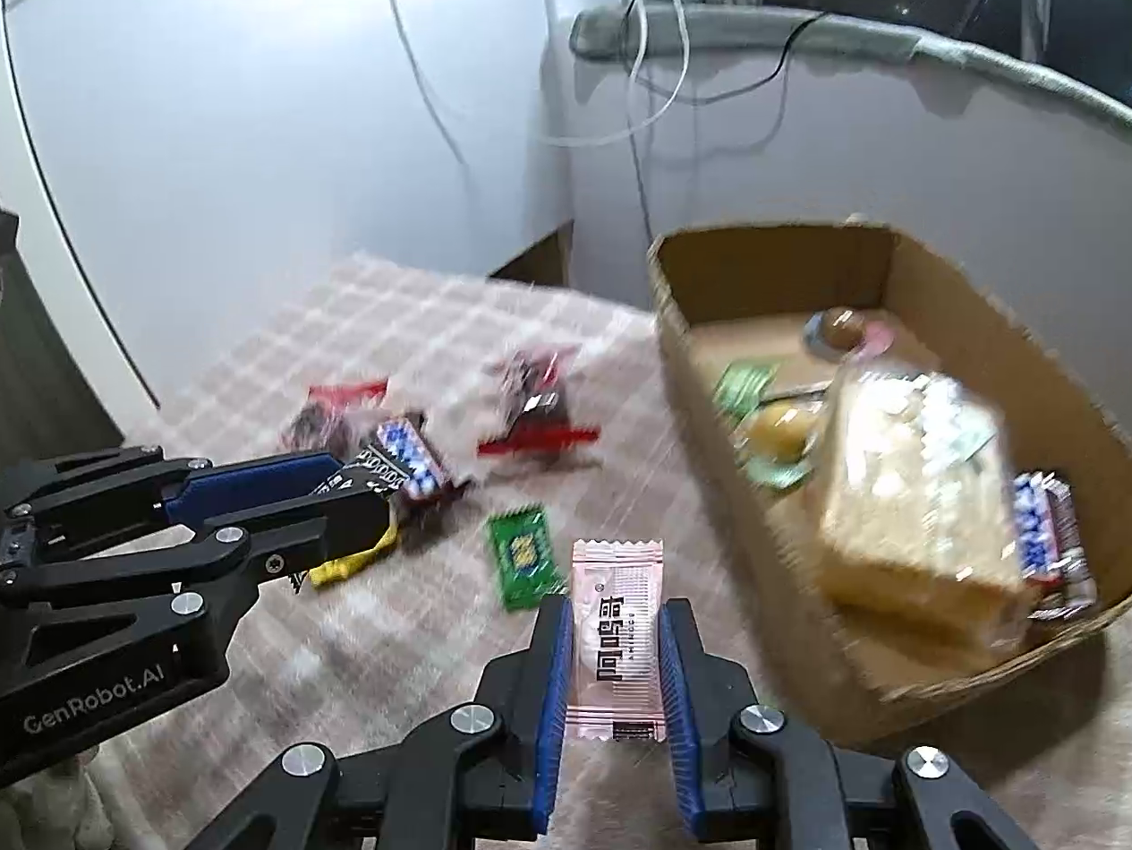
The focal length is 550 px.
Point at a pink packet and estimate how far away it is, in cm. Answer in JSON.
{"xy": [617, 580], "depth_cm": 12.6}
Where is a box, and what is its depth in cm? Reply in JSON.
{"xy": [736, 294], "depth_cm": 30.5}
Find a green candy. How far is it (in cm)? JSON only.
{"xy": [523, 552], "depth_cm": 21.8}
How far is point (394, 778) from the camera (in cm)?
6.1
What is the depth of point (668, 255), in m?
0.281
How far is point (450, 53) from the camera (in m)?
0.451
